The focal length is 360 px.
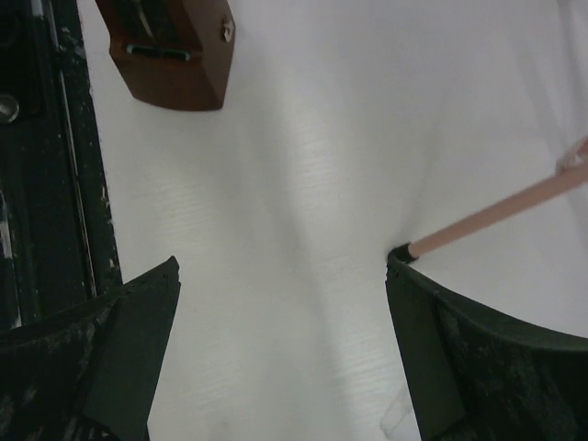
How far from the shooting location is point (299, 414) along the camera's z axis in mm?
322

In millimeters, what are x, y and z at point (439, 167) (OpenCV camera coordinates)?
(141, -54, 354)

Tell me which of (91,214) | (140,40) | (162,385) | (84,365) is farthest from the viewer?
(91,214)

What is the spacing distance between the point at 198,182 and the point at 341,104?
16.1cm

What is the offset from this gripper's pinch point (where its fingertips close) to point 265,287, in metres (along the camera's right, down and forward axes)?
(-0.023, 0.040, 0.187)

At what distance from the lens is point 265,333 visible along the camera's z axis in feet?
1.08

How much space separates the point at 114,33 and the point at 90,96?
0.10 m

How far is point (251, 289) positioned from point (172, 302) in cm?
19.8

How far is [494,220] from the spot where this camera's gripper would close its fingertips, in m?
0.18

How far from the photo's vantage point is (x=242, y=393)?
0.32 metres

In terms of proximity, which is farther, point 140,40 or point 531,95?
point 531,95

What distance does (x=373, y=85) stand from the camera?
364 mm

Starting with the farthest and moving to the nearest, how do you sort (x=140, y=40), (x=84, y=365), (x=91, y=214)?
1. (x=91, y=214)
2. (x=140, y=40)
3. (x=84, y=365)

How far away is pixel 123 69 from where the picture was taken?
1.012 feet

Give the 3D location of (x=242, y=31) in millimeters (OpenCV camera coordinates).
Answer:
(-56, -197, 370)

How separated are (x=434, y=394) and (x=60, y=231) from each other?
36.3cm

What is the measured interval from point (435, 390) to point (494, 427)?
0.03 meters

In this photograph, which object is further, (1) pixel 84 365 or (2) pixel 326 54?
(2) pixel 326 54

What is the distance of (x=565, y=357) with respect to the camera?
50mm

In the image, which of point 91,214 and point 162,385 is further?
point 91,214

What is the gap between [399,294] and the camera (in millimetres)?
129

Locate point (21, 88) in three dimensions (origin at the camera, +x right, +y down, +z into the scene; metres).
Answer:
(-0.275, -0.134, 0.357)

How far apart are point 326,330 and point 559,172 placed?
21.8cm

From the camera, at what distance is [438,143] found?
357mm

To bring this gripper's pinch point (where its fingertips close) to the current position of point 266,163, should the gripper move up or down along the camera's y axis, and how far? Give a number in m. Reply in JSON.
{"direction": "up", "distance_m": 0.077}

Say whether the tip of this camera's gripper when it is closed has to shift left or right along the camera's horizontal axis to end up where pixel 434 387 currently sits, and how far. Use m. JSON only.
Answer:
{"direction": "right", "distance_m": 0.044}

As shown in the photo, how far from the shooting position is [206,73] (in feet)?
1.01
